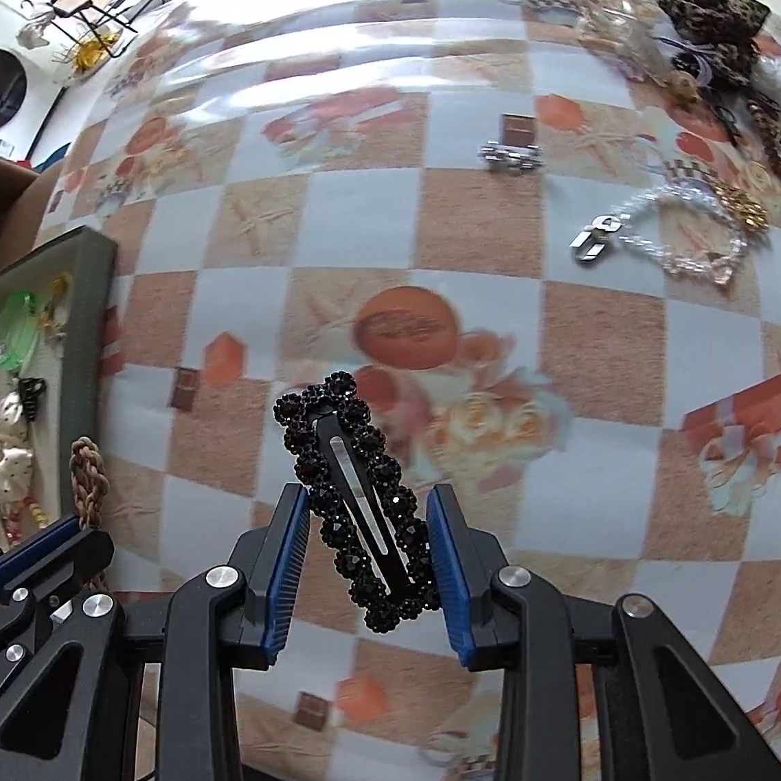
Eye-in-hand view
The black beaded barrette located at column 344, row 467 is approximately 1.0 in in width.
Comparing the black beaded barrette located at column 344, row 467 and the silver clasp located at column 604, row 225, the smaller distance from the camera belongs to the black beaded barrette.
